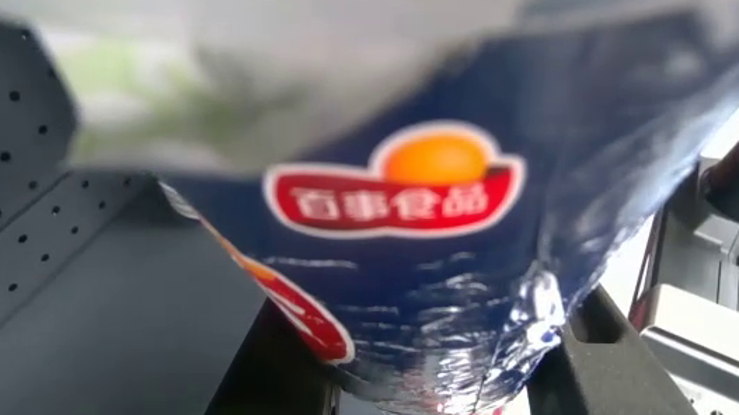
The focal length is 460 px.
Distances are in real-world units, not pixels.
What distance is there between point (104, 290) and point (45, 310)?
0.035 m

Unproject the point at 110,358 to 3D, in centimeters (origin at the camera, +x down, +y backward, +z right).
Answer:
(9.1, -27.9, -15.7)

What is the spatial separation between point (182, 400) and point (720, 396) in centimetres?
41.9

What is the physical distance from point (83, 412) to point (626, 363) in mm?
292

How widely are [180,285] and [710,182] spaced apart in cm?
49.1

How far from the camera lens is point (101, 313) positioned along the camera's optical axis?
297 mm

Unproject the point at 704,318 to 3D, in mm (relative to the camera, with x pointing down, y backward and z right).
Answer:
(97, -379, 292)

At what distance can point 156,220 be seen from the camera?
1.120 feet

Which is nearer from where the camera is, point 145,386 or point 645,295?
point 145,386

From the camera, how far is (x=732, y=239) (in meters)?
0.430

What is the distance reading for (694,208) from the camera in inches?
17.60

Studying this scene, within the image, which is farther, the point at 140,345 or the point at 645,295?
the point at 645,295

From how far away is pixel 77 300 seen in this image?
302 millimetres

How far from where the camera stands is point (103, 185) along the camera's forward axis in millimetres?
305

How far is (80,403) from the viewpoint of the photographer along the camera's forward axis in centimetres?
26.2

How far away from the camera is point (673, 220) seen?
1.468ft

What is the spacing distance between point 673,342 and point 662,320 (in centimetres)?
2.0

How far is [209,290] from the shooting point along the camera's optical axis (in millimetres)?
310

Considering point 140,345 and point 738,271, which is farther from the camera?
point 738,271

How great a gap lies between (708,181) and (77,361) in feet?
1.820

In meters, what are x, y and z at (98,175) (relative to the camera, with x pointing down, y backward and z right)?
(-0.020, -0.301, -0.173)
